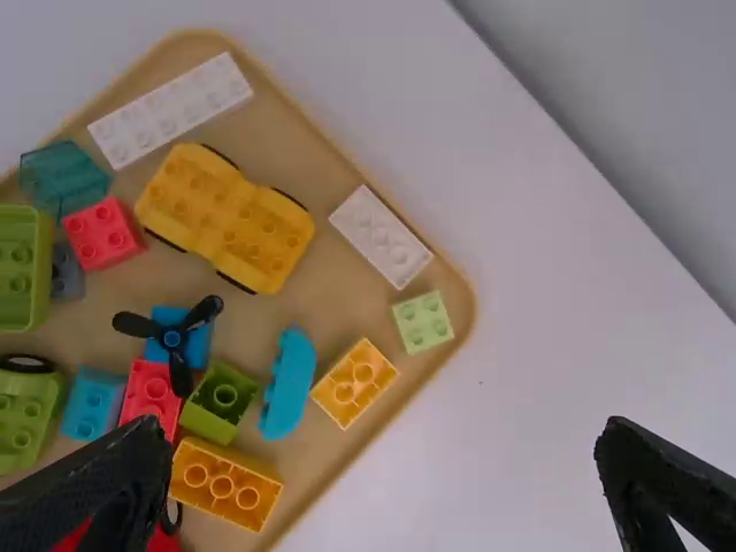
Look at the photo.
Is the red brick at pixel x=104, y=231 neither right of the centre nor in the exact middle of the photo?
yes
If you stood in front of the camera looking at it, would the red brick at pixel x=104, y=231 be on your left?
no
